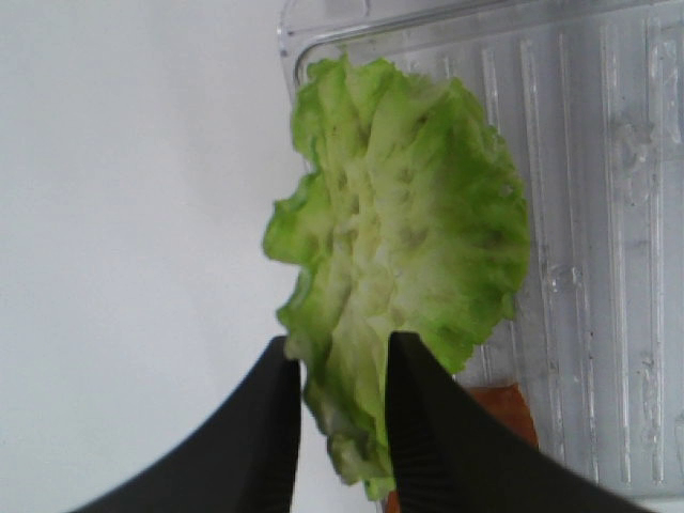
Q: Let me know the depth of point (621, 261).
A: 17.3 cm
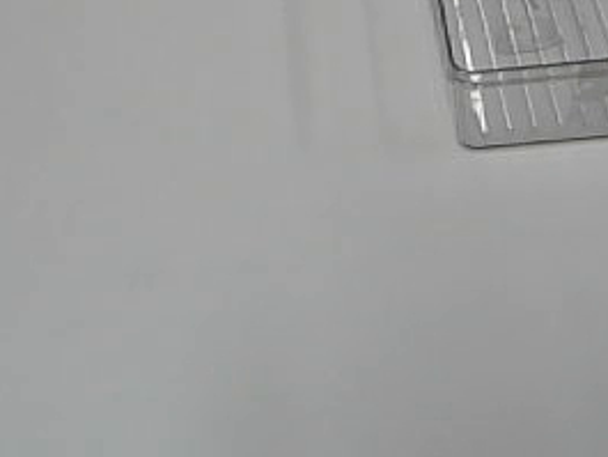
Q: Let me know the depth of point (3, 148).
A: 49.1 cm
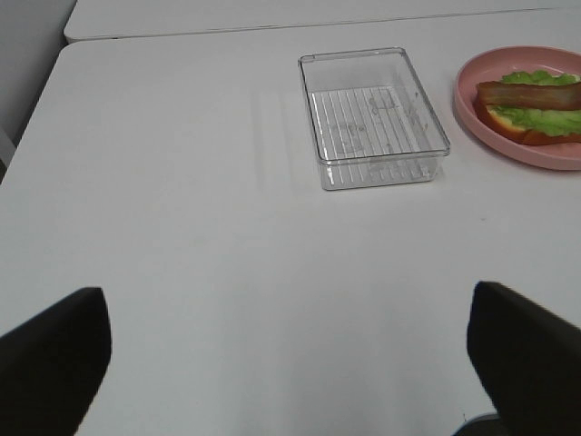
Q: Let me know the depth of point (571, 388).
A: 8.3 cm
